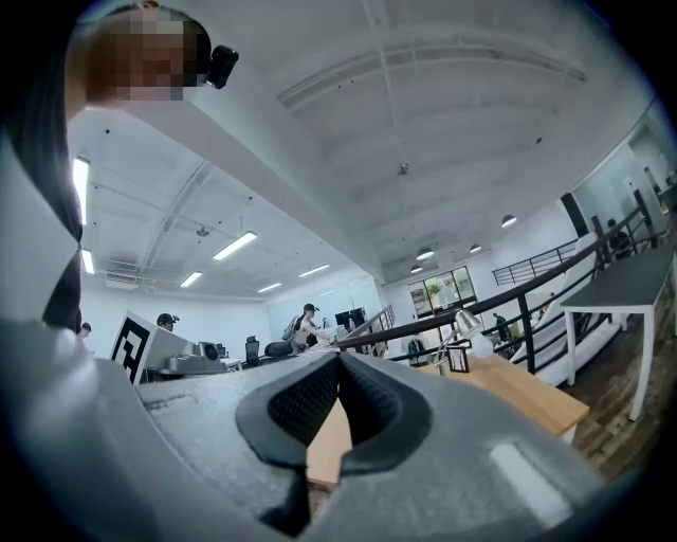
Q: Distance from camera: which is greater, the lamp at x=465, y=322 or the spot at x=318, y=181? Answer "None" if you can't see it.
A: the spot at x=318, y=181
